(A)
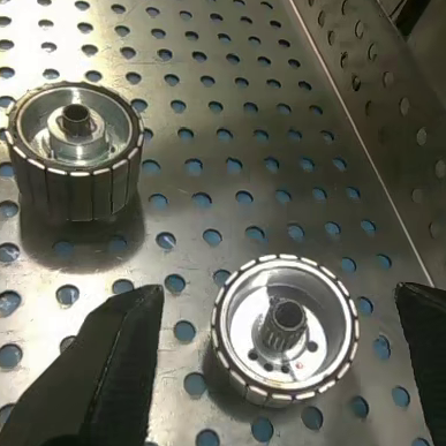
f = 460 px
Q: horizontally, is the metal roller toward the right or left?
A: Left.
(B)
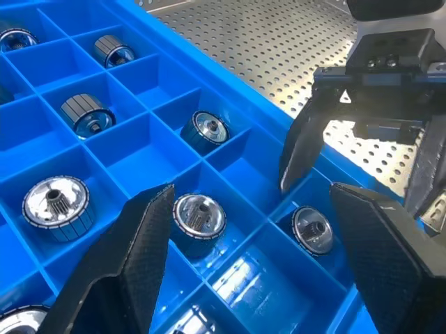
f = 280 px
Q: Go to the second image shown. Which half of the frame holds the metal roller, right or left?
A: Left.
